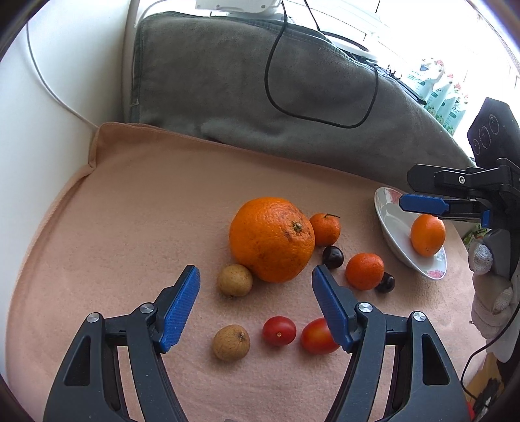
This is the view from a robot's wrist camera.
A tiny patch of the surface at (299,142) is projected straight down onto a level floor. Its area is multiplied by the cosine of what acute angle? 71°
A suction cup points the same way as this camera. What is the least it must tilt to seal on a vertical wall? 45°
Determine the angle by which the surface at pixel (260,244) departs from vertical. 42°
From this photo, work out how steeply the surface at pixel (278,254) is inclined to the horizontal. 50°
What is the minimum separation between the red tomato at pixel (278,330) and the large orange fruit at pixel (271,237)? 28 millimeters
